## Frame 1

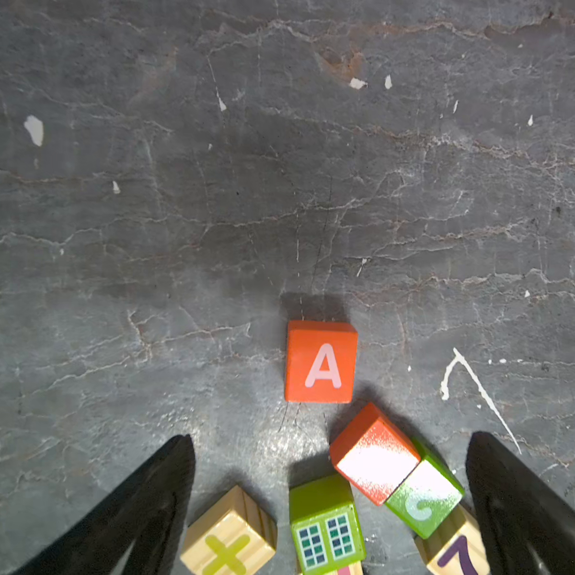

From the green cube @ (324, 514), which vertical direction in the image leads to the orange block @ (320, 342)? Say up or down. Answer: up
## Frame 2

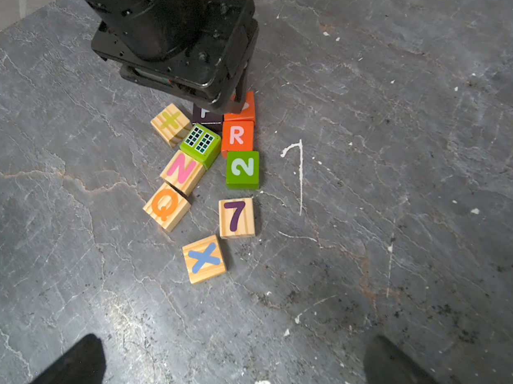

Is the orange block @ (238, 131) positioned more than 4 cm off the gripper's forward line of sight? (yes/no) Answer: no
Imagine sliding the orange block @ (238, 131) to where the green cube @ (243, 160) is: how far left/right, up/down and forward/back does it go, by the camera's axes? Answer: right by 0.5 cm, down by 2.6 cm, back by 1.0 cm
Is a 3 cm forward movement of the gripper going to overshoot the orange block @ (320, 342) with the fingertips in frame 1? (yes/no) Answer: no
